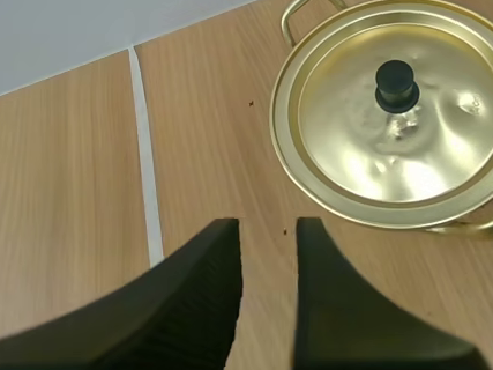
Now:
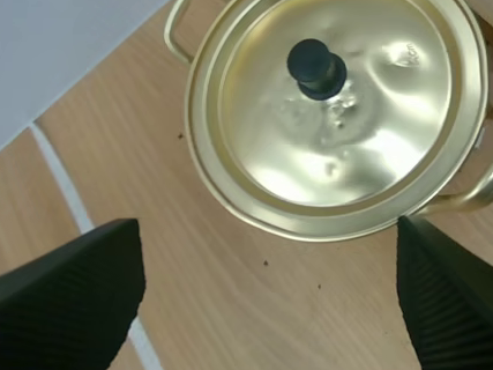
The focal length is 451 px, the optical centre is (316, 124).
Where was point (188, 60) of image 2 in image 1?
[292, 43]
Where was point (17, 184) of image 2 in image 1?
[100, 92]
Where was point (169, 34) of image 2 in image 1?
[285, 18]
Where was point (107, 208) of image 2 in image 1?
[168, 139]
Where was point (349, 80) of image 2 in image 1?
[418, 105]
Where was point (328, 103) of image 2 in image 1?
[395, 117]
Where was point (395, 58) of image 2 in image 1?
[461, 102]
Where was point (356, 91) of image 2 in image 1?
[420, 116]
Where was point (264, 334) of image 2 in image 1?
[262, 289]
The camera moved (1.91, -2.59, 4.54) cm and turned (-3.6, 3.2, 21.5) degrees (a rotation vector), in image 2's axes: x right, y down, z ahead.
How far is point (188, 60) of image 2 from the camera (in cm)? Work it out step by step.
Same point in image 1: (292, 43)
Lens distortion: small
Without the rotation = (292, 43) rotated by (3.6, -3.2, -21.5) degrees = (233, 33)
Shift in x = 233 - 188 = 45 px
Pixels from centre = 233 - 316 = -83 px
Depth = (focal length × move right - pixels from centre × move ahead) / shift = (451 × 1.91 - (-83) × 4.54) / 45 = (861.41 - (-376.82)) / 45 = 1238.23 / 45 = 27.5 cm
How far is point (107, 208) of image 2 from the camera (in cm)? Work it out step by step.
Same point in image 1: (168, 139)
Lens distortion: small
Without the rotation = (168, 139) rotated by (3.6, -3.2, -21.5) degrees = (152, 170)
Shift in x = 152 - 107 = 45 px
Pixels from centre = 152 - 316 = -164 px
Depth = (focal length × move right - pixels from centre × move ahead) / shift = (451 × 1.91 - (-164) × 4.54) / 45 = (861.41 - (-744.56)) / 45 = 1605.97 / 45 = 35.7 cm
